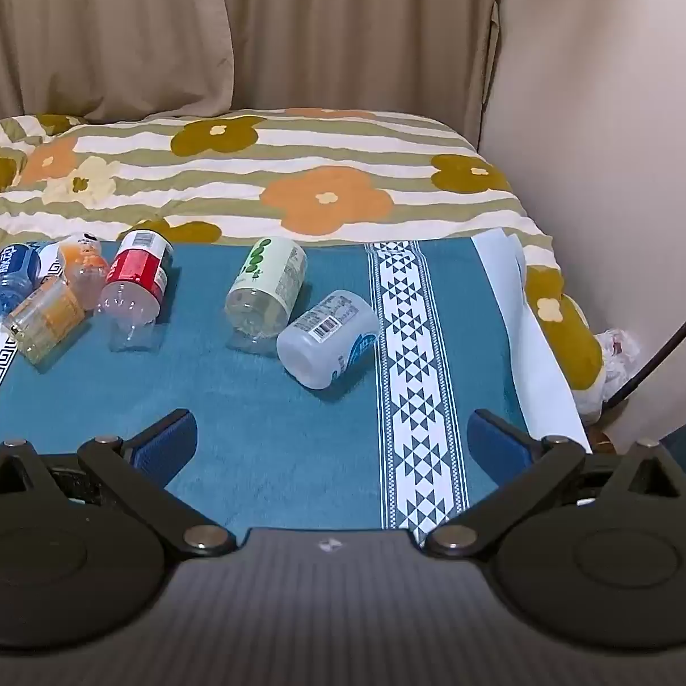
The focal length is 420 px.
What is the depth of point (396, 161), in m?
1.037
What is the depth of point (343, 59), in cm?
127.1
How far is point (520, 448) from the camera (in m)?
0.092
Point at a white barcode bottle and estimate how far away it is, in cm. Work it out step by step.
Location: (333, 334)
Endpoints: (288, 372), (368, 304)
Size in the image = sqrt((368 - 288)**2 + (372 - 304)**2) = 105 px
True size ~ 8.8 cm
Depth = focal length * true size / size in the image = 420 * 8.8 / 105 = 35.2 cm
